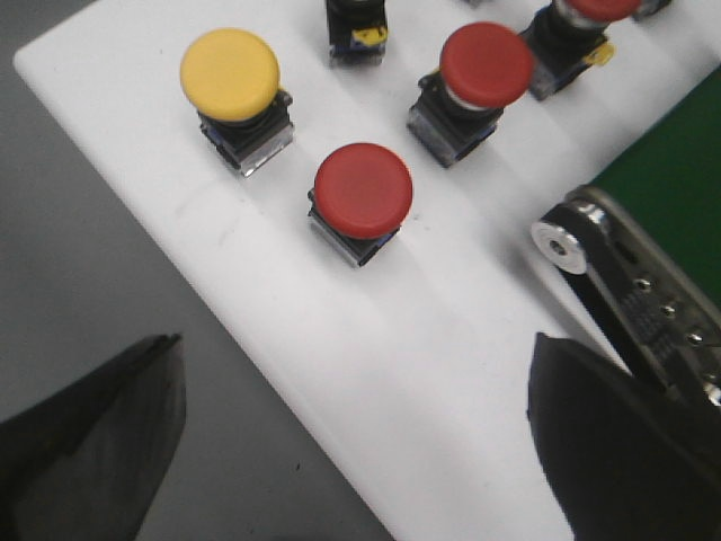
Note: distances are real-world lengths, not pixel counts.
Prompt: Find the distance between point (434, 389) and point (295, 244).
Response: ~98 mm.

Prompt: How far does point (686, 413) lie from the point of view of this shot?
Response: ~78 mm.

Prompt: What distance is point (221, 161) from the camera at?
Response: ~281 mm.

